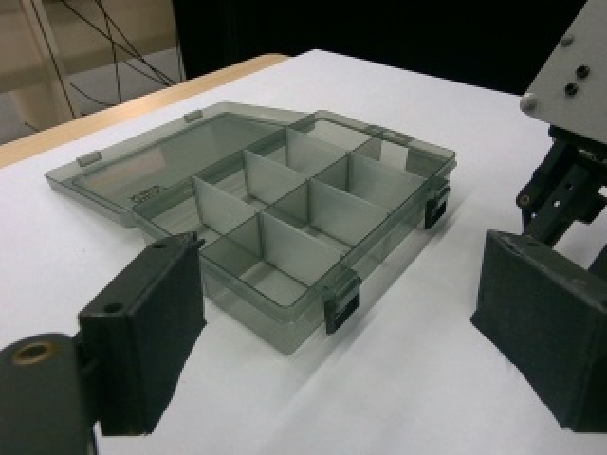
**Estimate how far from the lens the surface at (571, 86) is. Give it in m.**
around 0.154 meters

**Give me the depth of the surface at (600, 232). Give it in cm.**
around 30.2 centimeters

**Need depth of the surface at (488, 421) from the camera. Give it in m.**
around 0.193 meters

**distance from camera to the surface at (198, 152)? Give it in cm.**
around 39.4 centimeters

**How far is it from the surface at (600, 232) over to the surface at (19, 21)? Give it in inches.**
around 67.1 inches

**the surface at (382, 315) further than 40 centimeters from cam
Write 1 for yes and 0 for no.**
0

